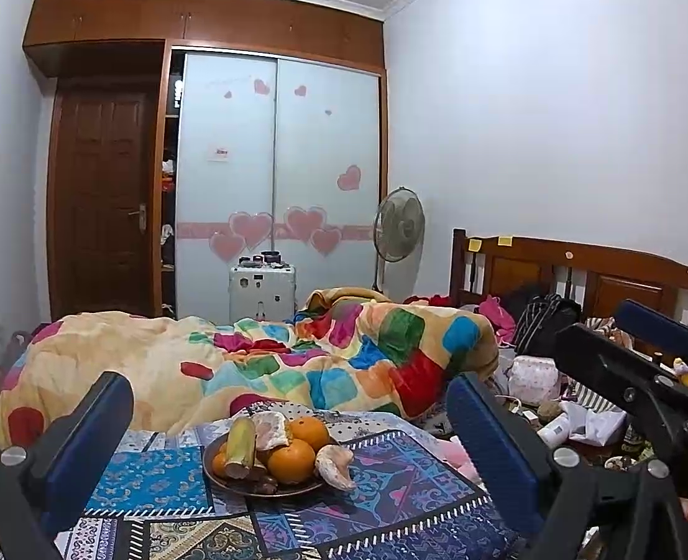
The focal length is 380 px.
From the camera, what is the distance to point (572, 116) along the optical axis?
1291 mm

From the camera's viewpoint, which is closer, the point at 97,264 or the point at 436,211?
the point at 436,211

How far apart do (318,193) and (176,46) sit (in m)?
1.37

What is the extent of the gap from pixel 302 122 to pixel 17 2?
6.931 feet

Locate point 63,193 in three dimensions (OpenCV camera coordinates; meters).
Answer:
(-2.069, -0.644, 2.236)

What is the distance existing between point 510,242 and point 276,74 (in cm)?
178.8

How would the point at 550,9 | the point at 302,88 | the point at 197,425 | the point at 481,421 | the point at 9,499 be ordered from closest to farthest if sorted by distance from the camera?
the point at 9,499 → the point at 481,421 → the point at 197,425 → the point at 550,9 → the point at 302,88

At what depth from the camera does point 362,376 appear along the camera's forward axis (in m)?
0.93

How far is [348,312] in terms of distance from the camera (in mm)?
1257

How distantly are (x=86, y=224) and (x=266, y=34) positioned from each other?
1.91 metres

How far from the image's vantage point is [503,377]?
112.1cm

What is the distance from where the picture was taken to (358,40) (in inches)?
96.19

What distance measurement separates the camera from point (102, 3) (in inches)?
63.54

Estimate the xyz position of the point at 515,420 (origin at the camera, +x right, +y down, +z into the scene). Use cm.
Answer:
(5.1, 4.1, 9.9)

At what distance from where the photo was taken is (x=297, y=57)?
226.0 centimetres

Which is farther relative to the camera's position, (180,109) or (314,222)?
(314,222)

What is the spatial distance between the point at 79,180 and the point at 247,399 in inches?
100.35

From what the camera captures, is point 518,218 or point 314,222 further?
point 314,222

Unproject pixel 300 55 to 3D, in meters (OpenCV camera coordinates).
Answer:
(-0.253, -1.522, 2.265)

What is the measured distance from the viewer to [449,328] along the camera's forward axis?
3.093 ft

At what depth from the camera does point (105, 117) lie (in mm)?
2290

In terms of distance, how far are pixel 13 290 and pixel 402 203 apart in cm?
252.0

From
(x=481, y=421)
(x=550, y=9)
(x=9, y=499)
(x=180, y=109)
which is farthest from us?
(x=180, y=109)
